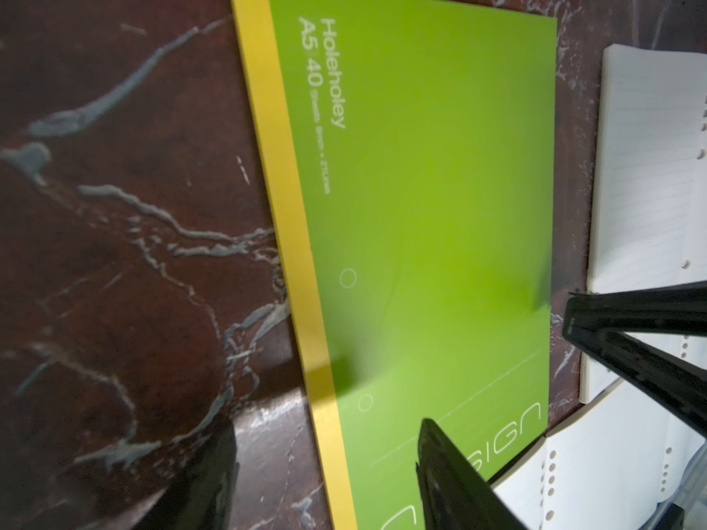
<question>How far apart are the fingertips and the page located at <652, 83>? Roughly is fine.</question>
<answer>0.28 m</answer>
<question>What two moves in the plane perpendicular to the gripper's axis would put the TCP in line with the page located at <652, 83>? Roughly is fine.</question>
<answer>0.21 m right, then 0.10 m up</answer>
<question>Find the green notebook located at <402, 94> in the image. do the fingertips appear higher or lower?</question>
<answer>lower</answer>
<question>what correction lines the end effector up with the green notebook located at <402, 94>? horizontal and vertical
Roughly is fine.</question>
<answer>0.03 m right, then 0.09 m up</answer>
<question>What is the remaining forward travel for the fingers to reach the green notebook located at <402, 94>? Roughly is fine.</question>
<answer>0.06 m</answer>
